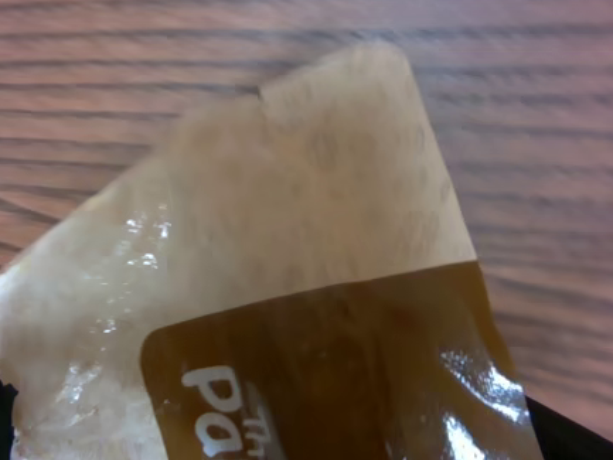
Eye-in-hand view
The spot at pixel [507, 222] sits 127 millimeters from the camera.
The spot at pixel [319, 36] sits 119 millimeters from the camera.
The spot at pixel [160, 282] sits 123 millimeters from the camera.
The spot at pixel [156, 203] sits 125 millimeters from the camera.
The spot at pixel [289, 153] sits 123 millimeters from the camera.
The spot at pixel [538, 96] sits 122 millimeters from the camera.
